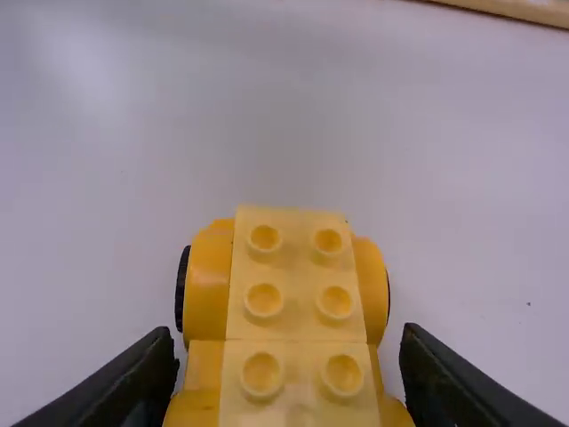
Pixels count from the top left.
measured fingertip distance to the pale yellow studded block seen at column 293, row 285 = 26 millimetres
